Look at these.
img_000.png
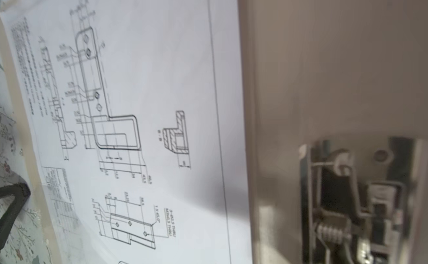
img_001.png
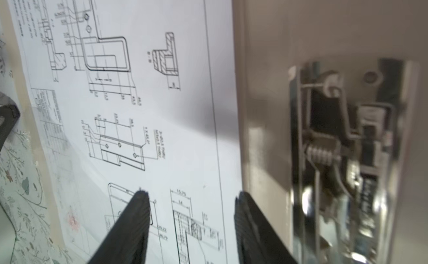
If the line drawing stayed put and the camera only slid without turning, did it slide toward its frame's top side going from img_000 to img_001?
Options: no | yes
no

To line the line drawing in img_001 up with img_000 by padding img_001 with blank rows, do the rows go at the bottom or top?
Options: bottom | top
top

